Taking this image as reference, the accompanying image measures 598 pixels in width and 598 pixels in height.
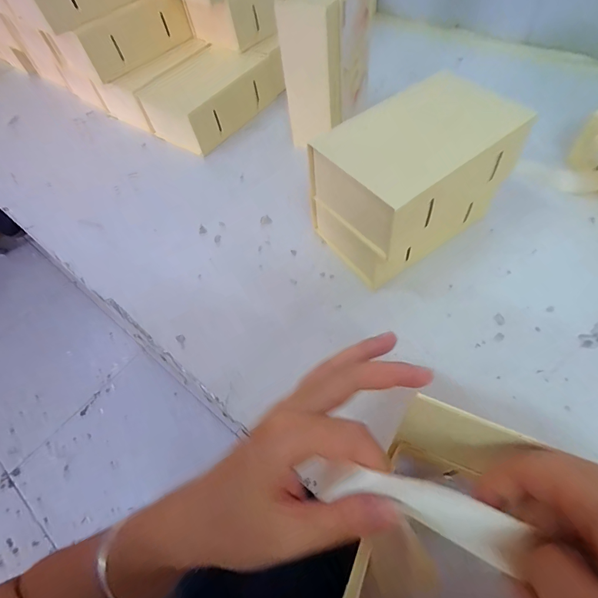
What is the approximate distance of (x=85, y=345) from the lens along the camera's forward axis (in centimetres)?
119.0

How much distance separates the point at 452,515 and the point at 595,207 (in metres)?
0.39

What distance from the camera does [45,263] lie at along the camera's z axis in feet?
4.43

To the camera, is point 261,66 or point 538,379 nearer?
point 538,379

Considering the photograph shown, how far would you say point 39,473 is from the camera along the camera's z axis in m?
1.01

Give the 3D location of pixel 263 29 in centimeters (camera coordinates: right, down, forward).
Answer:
(-4.9, -38.8, 51.7)

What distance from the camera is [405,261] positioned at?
34.3cm

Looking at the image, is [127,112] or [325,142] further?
[127,112]

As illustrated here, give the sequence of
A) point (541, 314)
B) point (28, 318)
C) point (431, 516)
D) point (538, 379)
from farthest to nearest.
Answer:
point (28, 318) → point (541, 314) → point (538, 379) → point (431, 516)

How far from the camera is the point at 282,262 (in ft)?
1.26

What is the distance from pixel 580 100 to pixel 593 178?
215mm

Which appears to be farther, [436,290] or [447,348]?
[436,290]

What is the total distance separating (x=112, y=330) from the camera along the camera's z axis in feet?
3.96

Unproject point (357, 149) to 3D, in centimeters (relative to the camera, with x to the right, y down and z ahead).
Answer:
(5.2, -13.2, 31.6)

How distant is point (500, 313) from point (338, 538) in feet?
0.82

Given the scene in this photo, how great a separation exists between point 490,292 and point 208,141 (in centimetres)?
39.5

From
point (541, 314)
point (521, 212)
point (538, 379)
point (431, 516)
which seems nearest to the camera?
point (431, 516)

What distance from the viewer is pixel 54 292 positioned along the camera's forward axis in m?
1.31

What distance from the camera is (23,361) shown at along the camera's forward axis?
121.7 centimetres

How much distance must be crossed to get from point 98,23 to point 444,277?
51.6cm

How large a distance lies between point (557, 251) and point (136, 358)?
113.5cm

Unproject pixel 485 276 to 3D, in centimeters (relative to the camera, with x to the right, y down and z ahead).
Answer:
(18.3, -2.2, 34.7)

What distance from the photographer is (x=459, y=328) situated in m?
0.32
